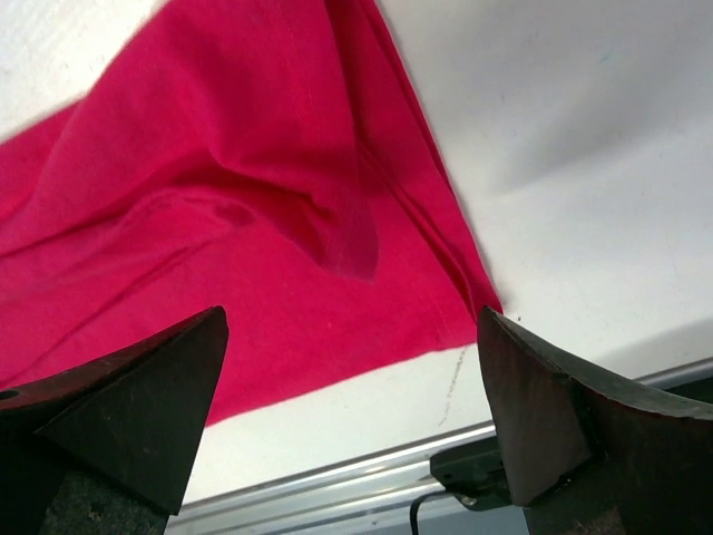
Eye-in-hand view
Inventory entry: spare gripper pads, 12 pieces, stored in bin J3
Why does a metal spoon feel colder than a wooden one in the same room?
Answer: Metal conducts heat away from your hand faster than wood does.
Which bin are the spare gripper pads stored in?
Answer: The spare gripper pads are stored in bin J3.
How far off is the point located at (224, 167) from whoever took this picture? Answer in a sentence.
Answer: Measured from the camera, the point located at (224, 167) is 17.7cm away.
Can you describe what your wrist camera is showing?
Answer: A crumpled red cloth lies on a white surface between two dark gripper fingers, with a metal rail along the surface's edge.
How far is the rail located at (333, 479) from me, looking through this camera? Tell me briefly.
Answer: The depth of the rail located at (333, 479) is 33.4cm.
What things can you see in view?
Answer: Red cloth, white surface, metal rail, black cable, gripper fingers
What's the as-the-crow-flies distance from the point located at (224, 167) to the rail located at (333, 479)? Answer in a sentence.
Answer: Between the point located at (224, 167) and the rail located at (333, 479), the distance is 25.9cm.
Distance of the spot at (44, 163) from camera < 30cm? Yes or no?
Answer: yes
